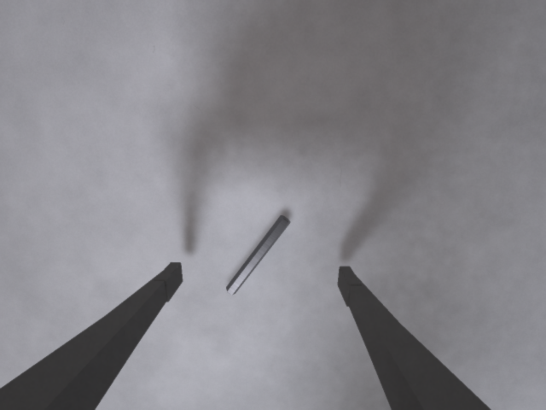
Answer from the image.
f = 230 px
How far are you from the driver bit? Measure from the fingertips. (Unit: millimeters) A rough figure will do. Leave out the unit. 13
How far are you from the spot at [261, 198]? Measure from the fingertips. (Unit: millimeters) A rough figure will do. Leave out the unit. 50
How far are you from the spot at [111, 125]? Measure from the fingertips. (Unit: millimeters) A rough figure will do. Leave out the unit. 137
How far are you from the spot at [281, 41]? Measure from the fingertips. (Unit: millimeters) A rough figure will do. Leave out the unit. 143
